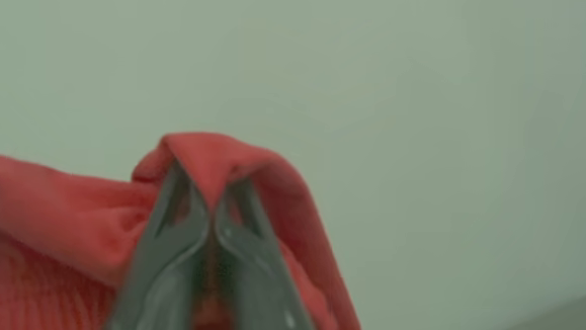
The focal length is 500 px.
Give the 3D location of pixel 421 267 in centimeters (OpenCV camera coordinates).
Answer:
(21.6, 17.5, 88.8)

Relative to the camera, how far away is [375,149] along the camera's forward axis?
0.818 m

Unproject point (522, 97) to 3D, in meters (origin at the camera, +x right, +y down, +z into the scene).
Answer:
(0.426, -0.127, 0.992)

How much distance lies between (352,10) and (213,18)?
24.1 centimetres

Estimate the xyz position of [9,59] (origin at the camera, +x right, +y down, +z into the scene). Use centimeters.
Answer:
(-31.4, -11.8, 49.6)

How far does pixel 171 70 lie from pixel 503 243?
2.362 ft

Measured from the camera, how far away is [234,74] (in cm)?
66.5

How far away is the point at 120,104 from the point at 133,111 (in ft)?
0.058

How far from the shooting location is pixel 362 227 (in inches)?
31.64

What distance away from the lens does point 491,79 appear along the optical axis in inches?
37.44

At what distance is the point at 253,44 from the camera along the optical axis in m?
0.679

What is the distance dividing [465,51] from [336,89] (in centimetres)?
28.6

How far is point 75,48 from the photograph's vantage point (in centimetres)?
54.0

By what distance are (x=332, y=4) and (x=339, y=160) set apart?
237 mm

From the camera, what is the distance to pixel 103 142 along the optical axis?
0.568 meters

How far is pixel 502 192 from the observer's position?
3.244 feet

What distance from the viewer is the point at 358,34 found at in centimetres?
78.2
